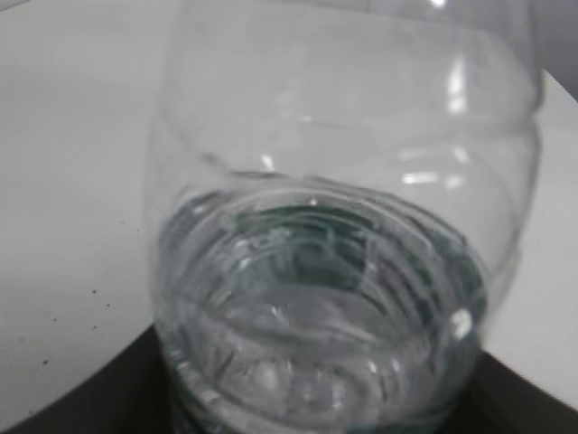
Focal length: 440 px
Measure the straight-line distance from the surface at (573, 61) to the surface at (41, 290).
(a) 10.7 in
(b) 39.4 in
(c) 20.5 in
(c)
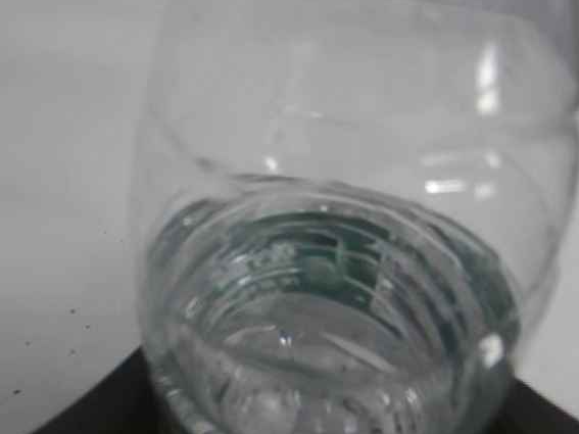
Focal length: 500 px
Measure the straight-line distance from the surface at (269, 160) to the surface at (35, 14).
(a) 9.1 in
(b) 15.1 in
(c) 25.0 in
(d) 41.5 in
(a)
